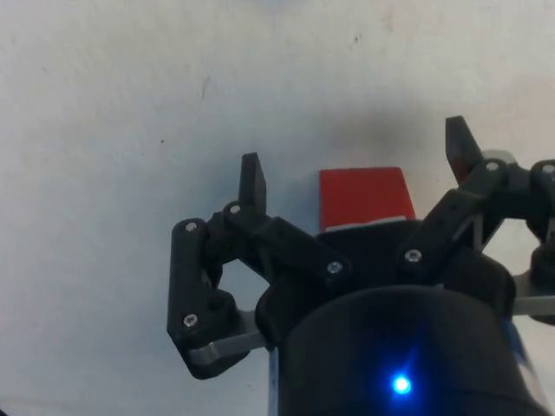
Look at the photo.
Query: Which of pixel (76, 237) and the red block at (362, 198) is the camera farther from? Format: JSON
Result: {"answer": "pixel (76, 237)"}
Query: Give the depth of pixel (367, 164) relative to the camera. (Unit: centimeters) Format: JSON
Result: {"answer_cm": 31.0}
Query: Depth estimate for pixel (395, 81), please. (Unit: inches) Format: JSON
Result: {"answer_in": 10.8}
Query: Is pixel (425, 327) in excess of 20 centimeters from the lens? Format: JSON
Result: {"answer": false}
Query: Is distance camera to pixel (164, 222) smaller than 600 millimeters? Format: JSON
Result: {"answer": true}
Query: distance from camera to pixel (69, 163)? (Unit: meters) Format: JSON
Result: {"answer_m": 0.310}
